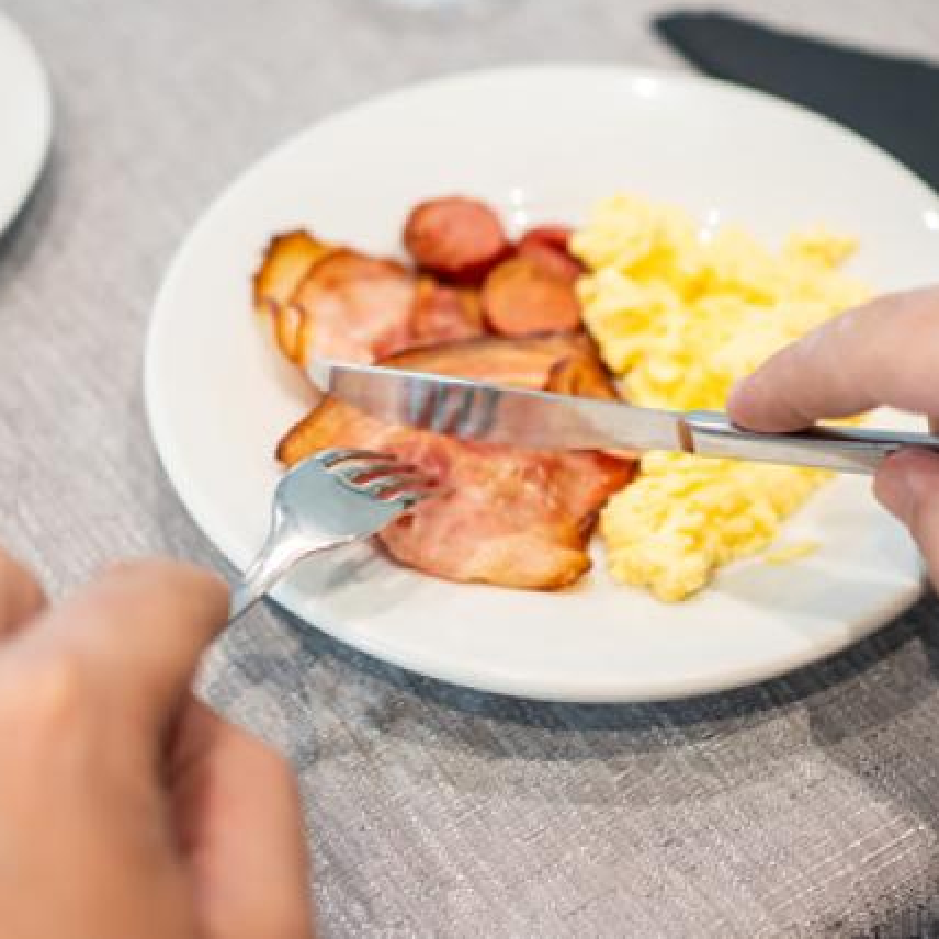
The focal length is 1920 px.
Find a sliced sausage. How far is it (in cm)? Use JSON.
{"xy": [455, 240], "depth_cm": 67.5}
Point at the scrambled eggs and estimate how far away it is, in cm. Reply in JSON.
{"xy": [694, 363], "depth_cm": 64.4}
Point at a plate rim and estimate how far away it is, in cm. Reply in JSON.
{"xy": [420, 661], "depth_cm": 55.0}
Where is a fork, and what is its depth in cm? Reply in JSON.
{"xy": [330, 512], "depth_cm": 57.3}
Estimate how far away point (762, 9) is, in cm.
83.5
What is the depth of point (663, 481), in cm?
60.5
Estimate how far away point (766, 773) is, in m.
0.569
